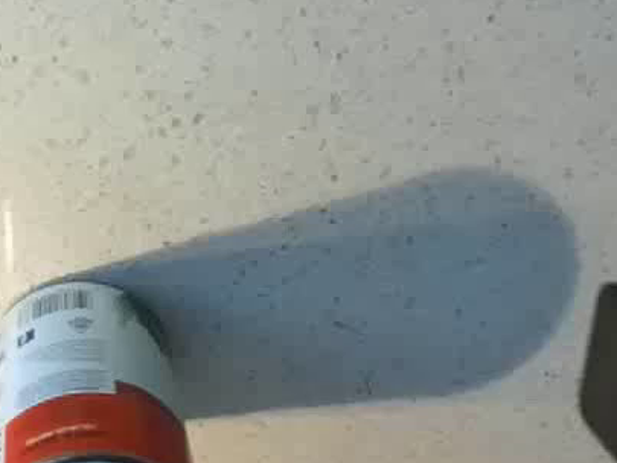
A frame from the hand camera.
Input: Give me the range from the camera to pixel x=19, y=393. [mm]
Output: 372
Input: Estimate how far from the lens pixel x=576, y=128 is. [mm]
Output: 448
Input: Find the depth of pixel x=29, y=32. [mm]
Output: 380
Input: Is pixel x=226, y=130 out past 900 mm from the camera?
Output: no
